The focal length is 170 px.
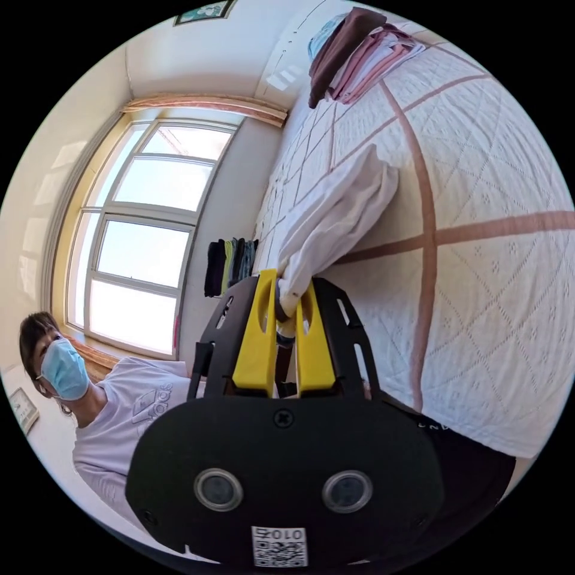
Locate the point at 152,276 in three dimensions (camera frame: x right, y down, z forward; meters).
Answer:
(-1.280, -0.163, 1.274)

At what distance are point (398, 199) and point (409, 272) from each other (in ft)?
0.25

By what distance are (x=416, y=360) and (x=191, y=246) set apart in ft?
5.09

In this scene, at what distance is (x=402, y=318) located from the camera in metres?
0.12

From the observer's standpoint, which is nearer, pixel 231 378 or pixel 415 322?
pixel 231 378

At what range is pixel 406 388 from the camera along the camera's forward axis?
12.1 cm

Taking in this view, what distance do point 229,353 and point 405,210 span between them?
0.579 feet

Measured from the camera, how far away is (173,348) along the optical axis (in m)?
1.27

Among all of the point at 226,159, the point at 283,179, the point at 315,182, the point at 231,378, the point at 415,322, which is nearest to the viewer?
the point at 231,378

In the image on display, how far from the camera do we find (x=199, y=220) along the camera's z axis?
4.139ft

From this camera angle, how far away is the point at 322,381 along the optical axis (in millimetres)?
60

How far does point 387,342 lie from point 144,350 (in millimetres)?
1923

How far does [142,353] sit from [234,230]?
149.6cm

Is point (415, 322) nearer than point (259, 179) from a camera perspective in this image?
Yes

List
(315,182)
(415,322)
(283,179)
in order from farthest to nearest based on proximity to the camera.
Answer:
(283,179)
(315,182)
(415,322)

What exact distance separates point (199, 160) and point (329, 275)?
1.98 m

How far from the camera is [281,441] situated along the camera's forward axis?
0.04 m

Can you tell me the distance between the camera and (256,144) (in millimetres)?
1291

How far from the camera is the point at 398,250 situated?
129mm

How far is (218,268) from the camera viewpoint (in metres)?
0.94

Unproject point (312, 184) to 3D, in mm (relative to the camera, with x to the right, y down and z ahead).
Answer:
(57, -256, 342)

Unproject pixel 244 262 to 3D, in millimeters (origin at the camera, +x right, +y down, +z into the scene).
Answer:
(-259, -186, 971)

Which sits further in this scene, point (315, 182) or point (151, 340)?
point (151, 340)
